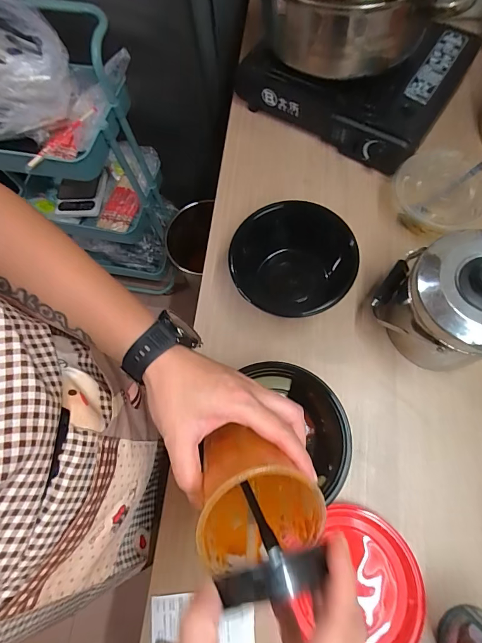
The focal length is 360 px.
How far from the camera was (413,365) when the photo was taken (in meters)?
0.496

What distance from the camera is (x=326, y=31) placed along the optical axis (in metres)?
0.456

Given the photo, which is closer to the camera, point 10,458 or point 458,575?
point 10,458

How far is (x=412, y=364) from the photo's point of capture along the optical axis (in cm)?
49.6

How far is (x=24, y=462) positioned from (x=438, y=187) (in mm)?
605

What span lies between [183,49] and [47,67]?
0.309 meters

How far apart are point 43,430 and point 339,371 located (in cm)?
36.2

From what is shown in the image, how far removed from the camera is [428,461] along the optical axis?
475 mm

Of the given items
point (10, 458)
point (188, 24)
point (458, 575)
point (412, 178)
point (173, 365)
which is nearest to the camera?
point (10, 458)

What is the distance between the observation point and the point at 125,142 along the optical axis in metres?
0.968

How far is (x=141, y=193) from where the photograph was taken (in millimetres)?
1025

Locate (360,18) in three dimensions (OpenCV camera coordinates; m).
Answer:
(0.153, -0.384, 0.424)

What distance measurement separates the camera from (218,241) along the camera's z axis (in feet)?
1.913

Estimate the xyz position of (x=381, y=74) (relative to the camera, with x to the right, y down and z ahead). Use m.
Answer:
(0.216, -0.379, 0.516)

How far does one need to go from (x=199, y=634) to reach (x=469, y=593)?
15.33 inches

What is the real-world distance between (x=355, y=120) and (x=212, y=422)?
504mm

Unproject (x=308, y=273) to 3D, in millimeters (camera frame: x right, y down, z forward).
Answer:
(108, -79, 550)

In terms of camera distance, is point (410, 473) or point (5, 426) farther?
point (410, 473)

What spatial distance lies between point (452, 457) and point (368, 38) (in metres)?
0.564

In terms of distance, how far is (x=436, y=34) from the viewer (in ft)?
1.742

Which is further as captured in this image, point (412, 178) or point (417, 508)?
point (412, 178)

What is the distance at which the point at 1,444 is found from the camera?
24.8 cm

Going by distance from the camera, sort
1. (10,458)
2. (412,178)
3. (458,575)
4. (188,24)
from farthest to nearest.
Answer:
1. (188,24)
2. (412,178)
3. (458,575)
4. (10,458)
